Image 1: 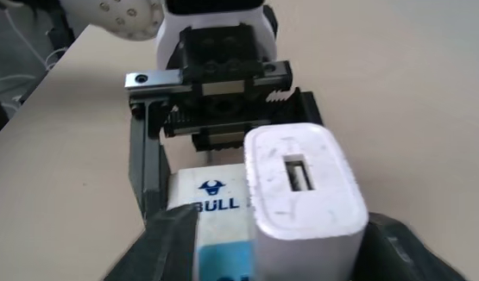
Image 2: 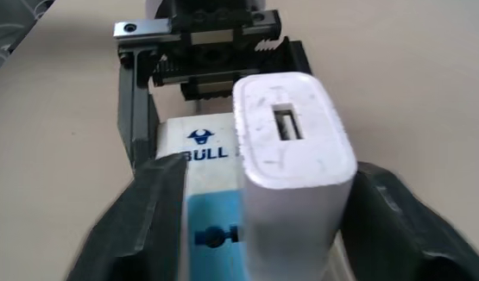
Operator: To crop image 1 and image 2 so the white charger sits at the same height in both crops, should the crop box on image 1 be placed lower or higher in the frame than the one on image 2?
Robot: lower
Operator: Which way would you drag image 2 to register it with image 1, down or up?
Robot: down
